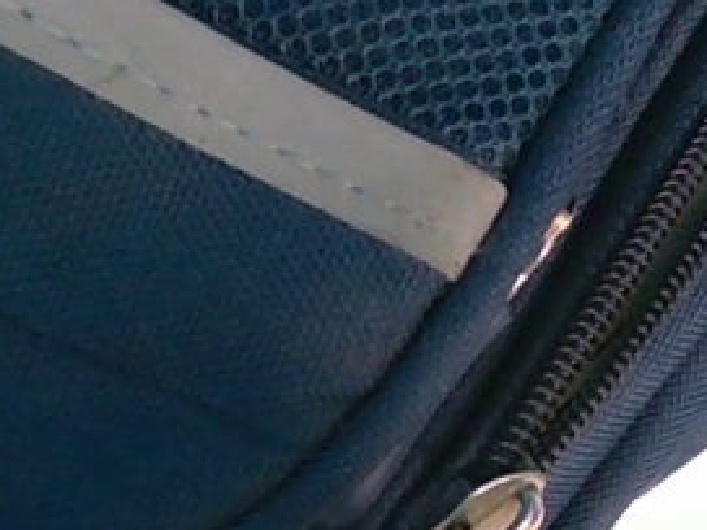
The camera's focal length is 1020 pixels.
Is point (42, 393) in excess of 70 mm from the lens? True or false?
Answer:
true
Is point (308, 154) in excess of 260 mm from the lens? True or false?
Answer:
false
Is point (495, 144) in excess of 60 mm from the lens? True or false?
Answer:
true
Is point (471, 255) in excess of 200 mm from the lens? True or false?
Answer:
false
